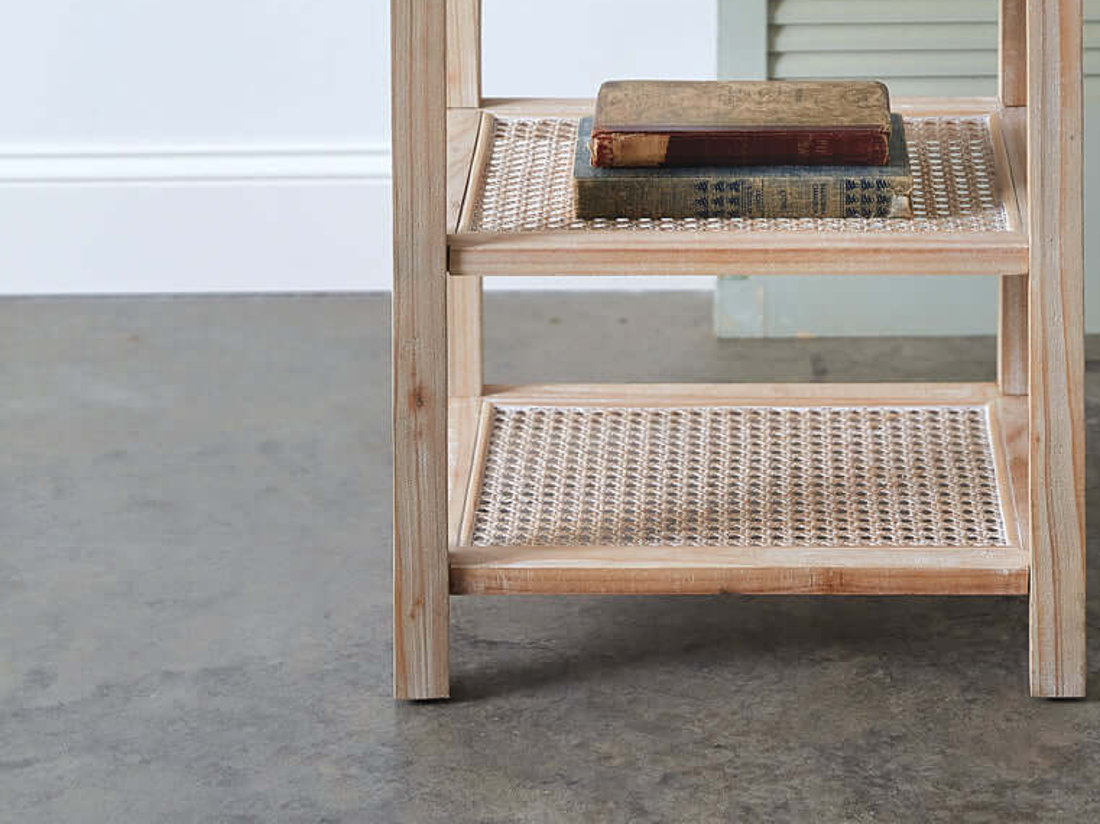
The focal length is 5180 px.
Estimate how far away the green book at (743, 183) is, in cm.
358.1
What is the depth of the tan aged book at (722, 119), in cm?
362.0
